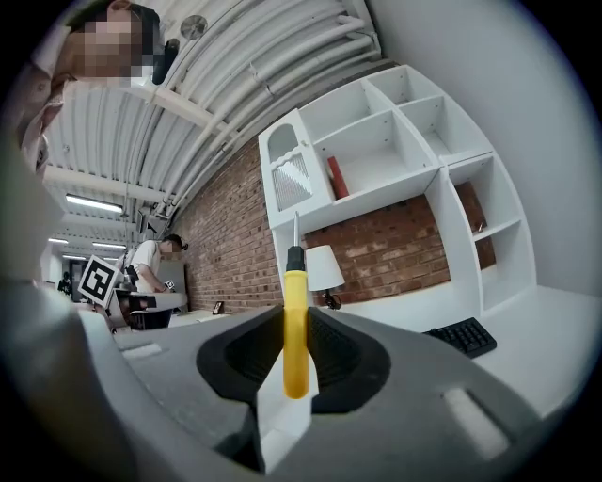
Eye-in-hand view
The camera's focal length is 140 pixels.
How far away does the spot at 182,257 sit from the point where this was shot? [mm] Maybe 2072 millimeters.
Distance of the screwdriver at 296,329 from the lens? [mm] 105 millimeters, roughly.
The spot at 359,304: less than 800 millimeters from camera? Yes
